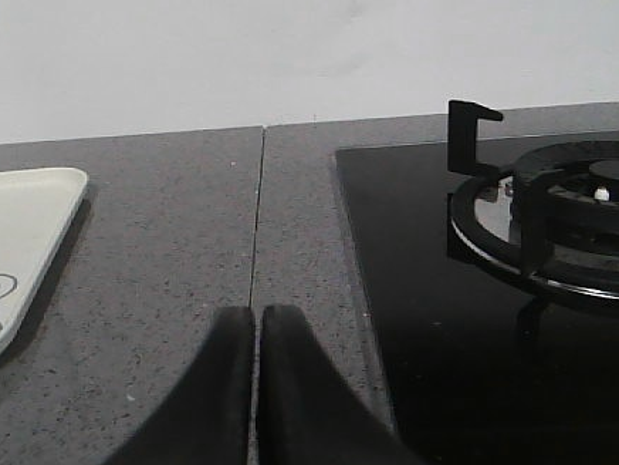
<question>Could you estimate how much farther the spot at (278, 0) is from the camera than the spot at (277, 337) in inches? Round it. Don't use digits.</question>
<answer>Twenty-one inches</answer>
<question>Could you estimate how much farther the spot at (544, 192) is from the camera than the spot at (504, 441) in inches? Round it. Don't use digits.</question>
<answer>Four inches</answer>
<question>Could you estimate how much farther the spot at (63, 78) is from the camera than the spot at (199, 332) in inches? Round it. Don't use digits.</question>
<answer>Twelve inches</answer>
